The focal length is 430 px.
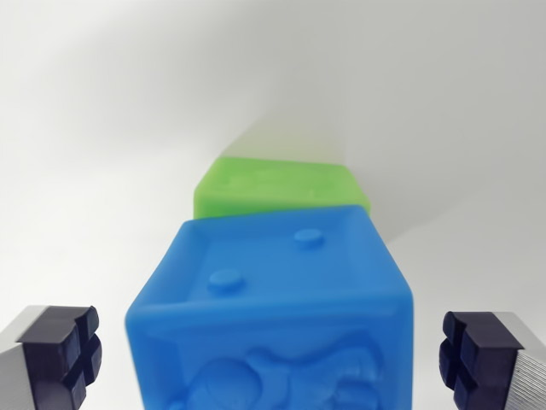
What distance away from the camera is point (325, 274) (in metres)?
0.093

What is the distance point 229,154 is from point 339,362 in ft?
0.358

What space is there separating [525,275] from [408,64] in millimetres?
107

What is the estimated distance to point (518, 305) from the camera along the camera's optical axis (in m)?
0.197

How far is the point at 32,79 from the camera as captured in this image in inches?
6.65

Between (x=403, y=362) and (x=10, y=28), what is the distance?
0.581 ft

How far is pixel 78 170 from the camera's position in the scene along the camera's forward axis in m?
0.179

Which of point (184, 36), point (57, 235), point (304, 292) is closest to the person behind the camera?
point (304, 292)

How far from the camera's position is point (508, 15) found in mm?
161

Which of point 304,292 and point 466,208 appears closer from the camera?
point 304,292

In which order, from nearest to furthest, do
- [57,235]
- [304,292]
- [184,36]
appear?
1. [304,292]
2. [184,36]
3. [57,235]

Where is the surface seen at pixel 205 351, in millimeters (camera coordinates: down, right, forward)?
(29, -15, 86)

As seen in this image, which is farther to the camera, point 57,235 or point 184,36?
point 57,235

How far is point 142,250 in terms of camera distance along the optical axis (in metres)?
0.190

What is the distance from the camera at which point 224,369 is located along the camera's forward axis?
88mm

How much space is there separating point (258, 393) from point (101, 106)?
0.430 feet

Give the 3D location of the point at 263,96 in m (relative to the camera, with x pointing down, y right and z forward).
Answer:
(-0.043, -0.007, 0.170)

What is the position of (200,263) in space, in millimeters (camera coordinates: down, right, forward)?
(13, -19, 102)

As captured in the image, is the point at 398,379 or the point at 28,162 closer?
the point at 398,379

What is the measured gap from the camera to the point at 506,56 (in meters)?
0.165

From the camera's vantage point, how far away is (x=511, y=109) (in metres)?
0.171

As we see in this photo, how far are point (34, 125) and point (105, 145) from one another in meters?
0.028

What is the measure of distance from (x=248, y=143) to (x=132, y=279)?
0.267 feet
